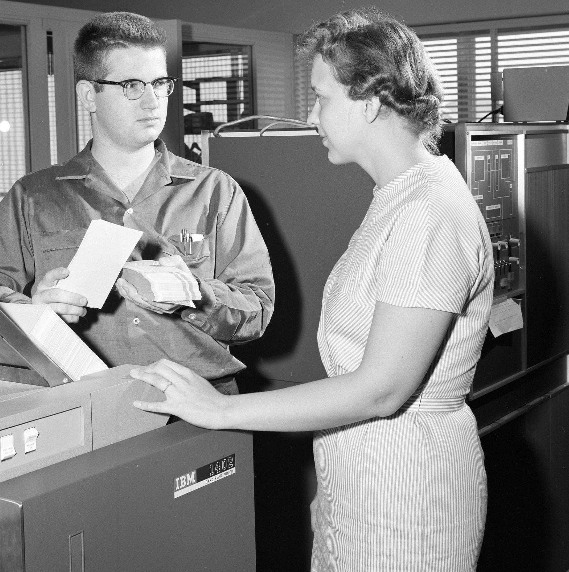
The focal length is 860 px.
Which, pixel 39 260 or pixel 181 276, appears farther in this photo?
pixel 39 260

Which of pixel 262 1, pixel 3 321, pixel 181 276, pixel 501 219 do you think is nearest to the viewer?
pixel 3 321

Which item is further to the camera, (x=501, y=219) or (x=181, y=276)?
(x=501, y=219)

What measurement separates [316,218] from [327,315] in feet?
3.11

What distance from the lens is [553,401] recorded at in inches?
100

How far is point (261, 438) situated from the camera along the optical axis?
7.68 ft

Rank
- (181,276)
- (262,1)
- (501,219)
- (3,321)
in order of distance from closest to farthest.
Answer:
(3,321) → (181,276) → (501,219) → (262,1)

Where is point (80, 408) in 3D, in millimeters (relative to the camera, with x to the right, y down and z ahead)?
(-250, 150, 1045)

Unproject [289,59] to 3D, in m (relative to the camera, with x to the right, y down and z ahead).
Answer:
(0.04, -1.81, 6.82)

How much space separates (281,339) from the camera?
2.28 m

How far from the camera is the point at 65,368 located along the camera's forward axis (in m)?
1.13

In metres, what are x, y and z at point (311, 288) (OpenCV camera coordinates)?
(0.07, 0.01, 2.22)

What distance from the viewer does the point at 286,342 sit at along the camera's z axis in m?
2.28

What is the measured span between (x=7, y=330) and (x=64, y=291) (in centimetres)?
25

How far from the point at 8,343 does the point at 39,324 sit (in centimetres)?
10

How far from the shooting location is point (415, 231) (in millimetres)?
1129

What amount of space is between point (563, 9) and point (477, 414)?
4.75m

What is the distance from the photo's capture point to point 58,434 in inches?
40.0

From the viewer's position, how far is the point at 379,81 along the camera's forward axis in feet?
3.94

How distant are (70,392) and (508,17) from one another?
6.00 m

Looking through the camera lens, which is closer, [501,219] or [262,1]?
[501,219]

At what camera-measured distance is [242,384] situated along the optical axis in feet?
7.75

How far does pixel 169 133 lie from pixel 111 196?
381 centimetres
